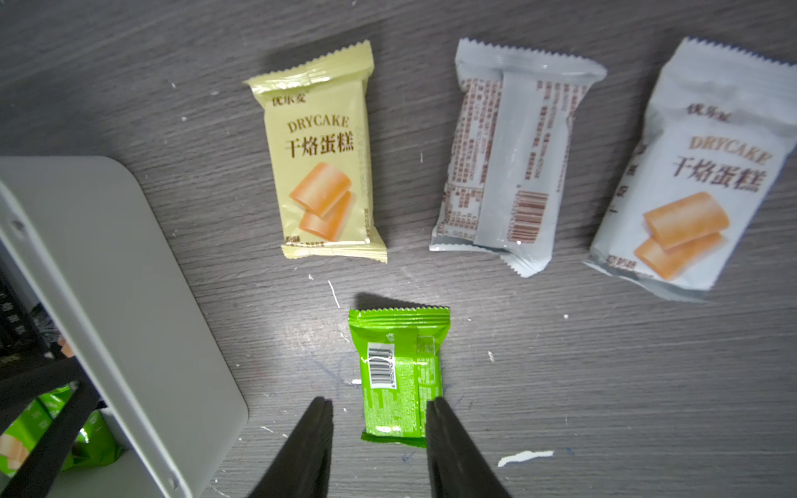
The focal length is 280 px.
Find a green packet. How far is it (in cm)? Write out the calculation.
Position in the image: (397, 338)
Edges: (399, 308), (399, 442)
Size in pixels = 442 - 308 = 134 px
Actual size ≈ 7.7 cm
Depth = focal length × actual size / size in pixels = 280 × 7.7 / 134 = 16.1 cm
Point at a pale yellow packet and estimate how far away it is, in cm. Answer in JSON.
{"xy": [311, 97], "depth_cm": 11.8}
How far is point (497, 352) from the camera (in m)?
0.156
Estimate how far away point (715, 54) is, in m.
0.101
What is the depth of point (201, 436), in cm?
15.6
